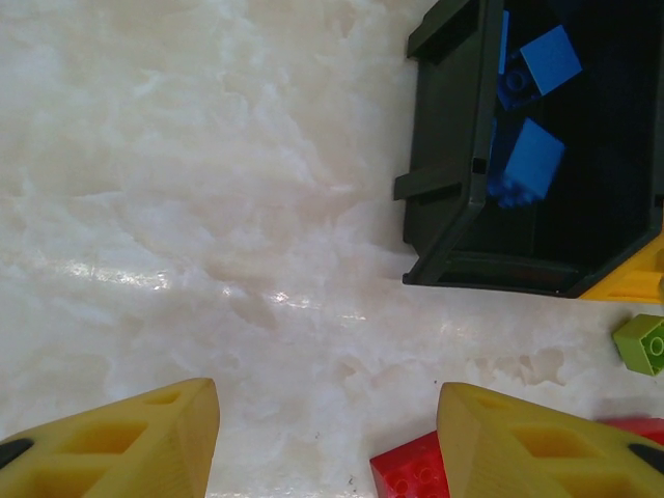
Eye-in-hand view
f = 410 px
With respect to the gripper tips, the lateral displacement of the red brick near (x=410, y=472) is two inches right.
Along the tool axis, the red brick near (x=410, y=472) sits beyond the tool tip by three inches.
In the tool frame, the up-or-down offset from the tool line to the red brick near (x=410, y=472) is six inches down.
